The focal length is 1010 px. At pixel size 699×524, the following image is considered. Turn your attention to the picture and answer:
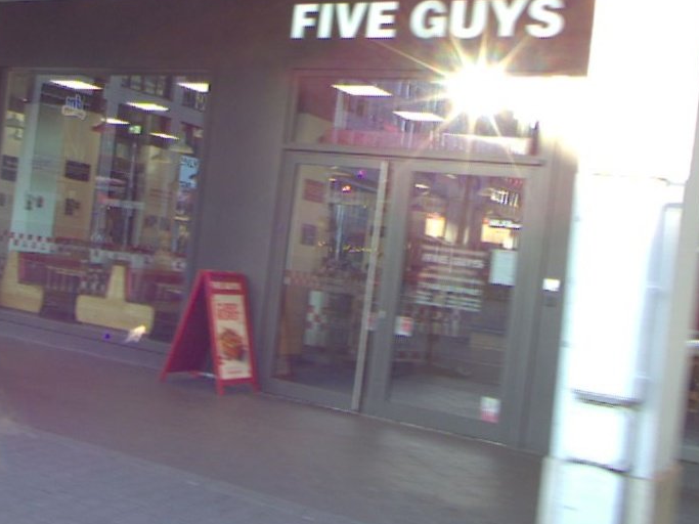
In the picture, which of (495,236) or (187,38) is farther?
(495,236)

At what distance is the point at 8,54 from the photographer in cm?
1236

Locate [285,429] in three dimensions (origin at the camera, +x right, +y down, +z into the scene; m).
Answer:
(-0.56, 1.36, 8.50)

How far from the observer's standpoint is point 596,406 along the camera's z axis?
528 cm

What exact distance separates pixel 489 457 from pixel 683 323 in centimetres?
325

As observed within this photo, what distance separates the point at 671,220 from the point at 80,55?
837 cm

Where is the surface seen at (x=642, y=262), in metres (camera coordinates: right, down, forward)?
(1.41, 0.00, 5.17)

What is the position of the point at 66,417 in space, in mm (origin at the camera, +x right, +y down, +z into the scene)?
(-2219, 1164, 7653)

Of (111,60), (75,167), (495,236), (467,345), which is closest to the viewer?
(111,60)

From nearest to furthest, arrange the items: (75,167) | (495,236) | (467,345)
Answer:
(75,167) → (467,345) → (495,236)

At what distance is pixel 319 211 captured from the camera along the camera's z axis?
1422cm

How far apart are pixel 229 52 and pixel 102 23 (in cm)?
189

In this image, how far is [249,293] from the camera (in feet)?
34.6

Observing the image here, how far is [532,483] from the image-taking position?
25.5 feet

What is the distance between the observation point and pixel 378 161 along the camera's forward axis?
1003cm

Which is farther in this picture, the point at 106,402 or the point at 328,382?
the point at 328,382

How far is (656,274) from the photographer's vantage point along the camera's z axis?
5210mm

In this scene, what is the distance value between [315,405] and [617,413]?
16.5 feet

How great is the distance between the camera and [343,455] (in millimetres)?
7730

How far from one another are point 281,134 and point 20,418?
4.30 meters

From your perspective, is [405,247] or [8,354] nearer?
[405,247]

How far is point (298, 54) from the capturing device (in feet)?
34.1

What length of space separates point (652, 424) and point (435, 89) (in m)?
6.77
